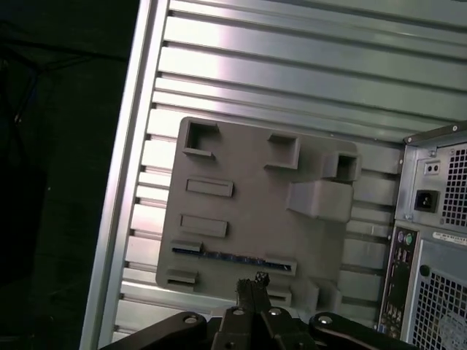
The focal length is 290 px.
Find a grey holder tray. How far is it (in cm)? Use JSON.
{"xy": [260, 202], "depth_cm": 34.7}
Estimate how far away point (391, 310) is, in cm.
32.0
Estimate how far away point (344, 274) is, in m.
0.351
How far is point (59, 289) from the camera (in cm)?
116.0
